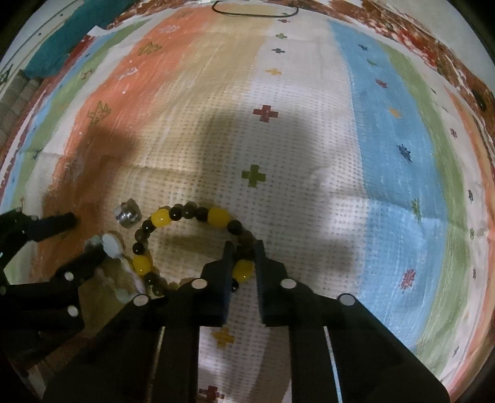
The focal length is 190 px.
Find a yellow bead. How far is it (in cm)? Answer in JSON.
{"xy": [243, 269], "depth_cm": 11.2}
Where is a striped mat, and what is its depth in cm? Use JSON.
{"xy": [309, 154], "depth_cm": 13.0}
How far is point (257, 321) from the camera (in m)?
0.103
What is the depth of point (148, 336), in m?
0.049
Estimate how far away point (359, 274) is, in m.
0.104
